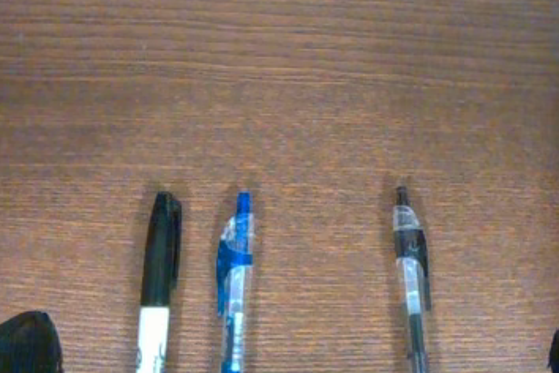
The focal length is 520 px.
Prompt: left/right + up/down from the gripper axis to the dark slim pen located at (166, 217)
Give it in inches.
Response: 2.6 inches left, then 2.1 inches down

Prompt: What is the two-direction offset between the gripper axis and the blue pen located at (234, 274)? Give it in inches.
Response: 1.3 inches left, then 2.8 inches down

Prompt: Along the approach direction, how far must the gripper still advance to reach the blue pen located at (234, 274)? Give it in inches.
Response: about 4.3 inches

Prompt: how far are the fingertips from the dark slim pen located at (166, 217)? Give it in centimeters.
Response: about 15.0 centimeters

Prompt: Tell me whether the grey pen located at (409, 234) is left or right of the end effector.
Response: right

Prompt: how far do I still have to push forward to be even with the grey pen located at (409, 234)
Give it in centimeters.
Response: about 12.3 centimeters

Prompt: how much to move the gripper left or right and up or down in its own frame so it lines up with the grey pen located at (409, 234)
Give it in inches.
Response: 1.7 inches right, then 2.4 inches down

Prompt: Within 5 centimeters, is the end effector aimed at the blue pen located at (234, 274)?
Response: no

